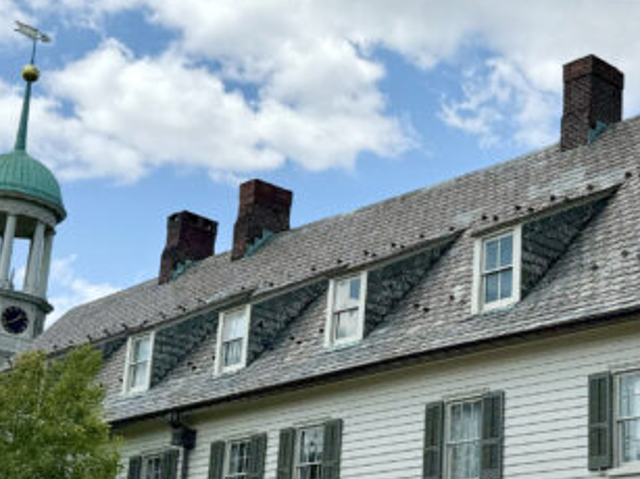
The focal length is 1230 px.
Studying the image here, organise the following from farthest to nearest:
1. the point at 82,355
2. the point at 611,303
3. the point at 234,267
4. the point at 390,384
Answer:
the point at 234,267
the point at 82,355
the point at 390,384
the point at 611,303

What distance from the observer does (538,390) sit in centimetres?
1686

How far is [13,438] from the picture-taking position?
22240 mm

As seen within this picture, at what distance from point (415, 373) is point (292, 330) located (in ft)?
16.9

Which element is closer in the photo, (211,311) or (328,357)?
(328,357)

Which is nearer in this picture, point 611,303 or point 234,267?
point 611,303

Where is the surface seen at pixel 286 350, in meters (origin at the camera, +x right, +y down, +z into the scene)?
(-0.60, 2.04, 22.81)

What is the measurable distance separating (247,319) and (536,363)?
8.08 m

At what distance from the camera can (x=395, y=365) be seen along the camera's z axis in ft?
62.4

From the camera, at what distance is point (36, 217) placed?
43.4 metres

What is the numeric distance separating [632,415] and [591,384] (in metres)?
0.77

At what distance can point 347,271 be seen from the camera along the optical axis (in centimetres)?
2183

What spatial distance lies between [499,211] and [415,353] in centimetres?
465

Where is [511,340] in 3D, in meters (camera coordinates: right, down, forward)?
(2.68, 1.41, 17.16)

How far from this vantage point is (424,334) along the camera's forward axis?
762 inches

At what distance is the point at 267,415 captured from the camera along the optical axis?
851 inches

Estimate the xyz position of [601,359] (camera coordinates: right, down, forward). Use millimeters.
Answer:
(3742, 1589, 16139)

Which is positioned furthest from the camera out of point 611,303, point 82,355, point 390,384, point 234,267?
point 234,267

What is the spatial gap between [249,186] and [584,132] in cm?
1061

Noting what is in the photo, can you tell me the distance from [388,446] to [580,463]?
392 centimetres

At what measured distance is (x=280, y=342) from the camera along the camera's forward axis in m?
23.5

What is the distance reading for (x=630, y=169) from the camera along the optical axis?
66.6 ft

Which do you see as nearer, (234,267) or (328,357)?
(328,357)
